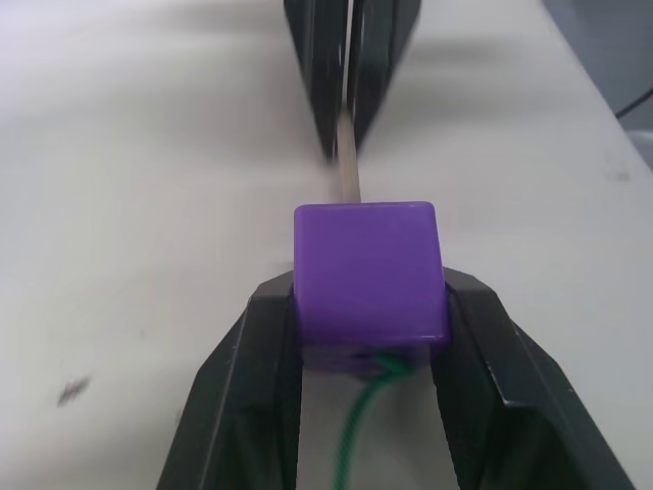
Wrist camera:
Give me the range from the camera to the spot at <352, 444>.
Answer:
about 82 mm
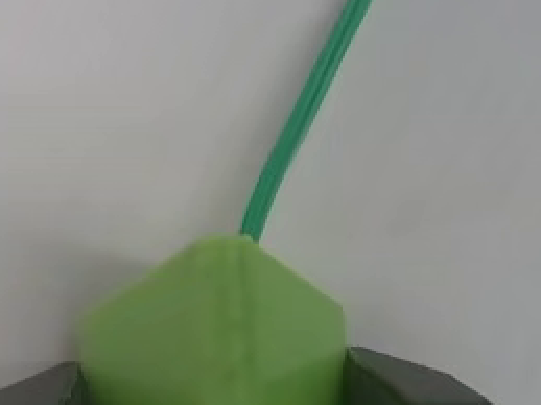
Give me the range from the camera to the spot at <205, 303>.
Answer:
about 81 mm
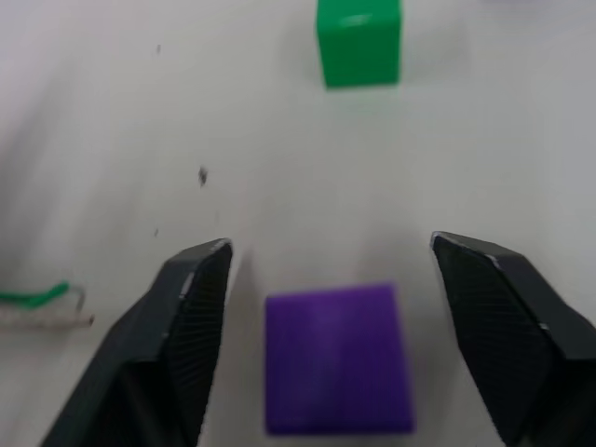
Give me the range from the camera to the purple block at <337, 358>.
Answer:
about 77 mm
